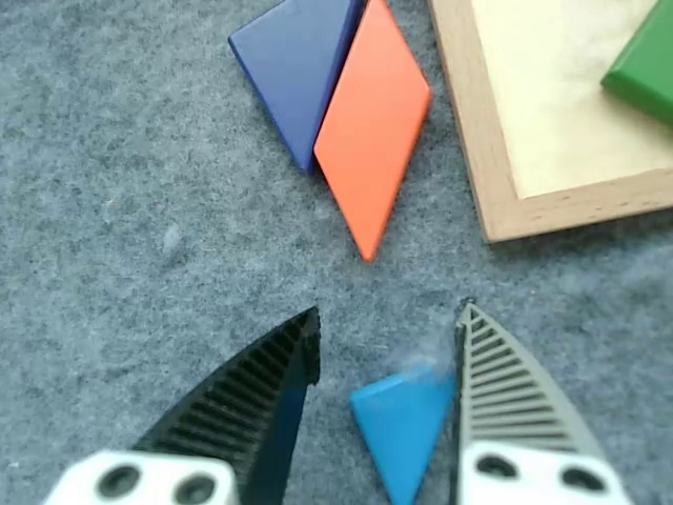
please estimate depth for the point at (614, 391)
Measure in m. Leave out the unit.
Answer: 0.119
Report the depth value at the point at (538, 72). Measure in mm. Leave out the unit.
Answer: 125
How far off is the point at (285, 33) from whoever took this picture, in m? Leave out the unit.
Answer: 0.130
